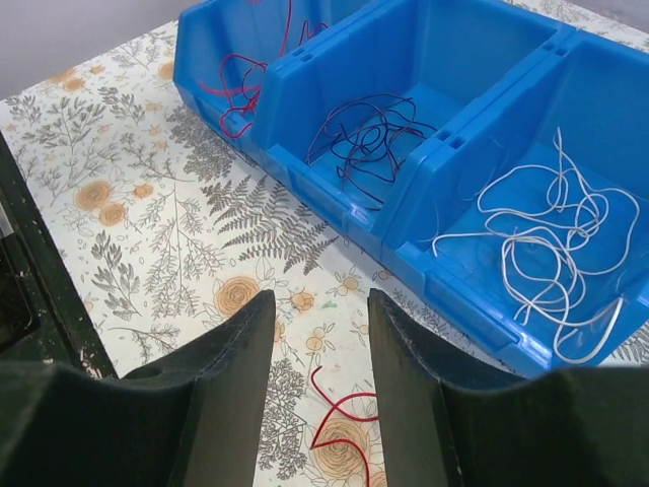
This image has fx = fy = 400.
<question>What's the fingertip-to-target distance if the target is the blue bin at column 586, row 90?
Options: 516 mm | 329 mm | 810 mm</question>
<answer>329 mm</answer>
